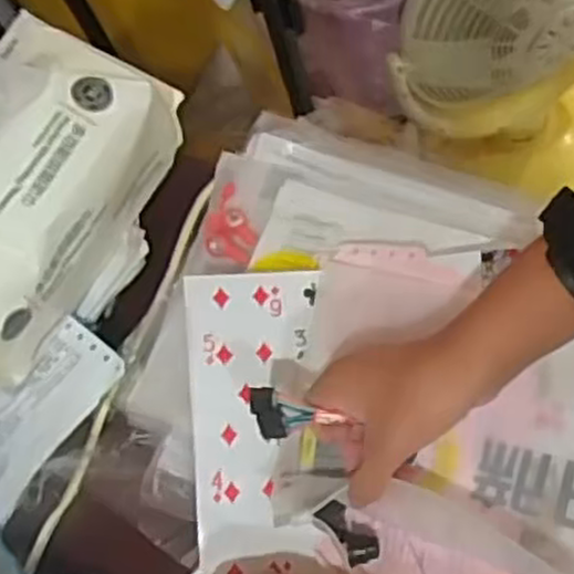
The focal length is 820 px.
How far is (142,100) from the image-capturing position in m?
0.57

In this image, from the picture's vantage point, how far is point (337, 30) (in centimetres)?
120.3

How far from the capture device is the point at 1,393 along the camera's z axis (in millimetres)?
599

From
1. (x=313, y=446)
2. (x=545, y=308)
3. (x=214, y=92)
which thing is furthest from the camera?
(x=214, y=92)

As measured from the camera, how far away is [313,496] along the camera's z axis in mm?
480

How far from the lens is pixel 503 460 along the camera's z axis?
469 mm

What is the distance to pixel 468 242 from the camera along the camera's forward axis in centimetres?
52.7

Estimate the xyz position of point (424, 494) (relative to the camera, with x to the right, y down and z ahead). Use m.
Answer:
(0.078, 0.119, 0.457)

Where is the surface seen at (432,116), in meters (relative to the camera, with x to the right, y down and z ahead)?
(0.218, -0.246, 1.237)

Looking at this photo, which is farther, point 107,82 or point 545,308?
point 107,82

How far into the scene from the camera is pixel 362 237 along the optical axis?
550mm

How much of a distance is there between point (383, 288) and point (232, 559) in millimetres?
195

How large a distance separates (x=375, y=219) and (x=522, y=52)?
2.115 ft

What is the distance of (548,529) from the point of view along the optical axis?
1.499ft

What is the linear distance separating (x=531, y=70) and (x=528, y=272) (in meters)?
0.82

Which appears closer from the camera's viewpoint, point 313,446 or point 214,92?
point 313,446

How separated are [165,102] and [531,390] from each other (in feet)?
1.03

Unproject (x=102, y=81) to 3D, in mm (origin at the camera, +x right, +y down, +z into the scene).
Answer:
(-111, -124, 563)

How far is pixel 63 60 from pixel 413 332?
10.88 inches

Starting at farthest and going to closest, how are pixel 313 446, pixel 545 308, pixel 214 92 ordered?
pixel 214 92 > pixel 313 446 > pixel 545 308

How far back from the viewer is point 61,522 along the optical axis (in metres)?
0.58

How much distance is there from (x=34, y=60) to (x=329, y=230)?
205mm
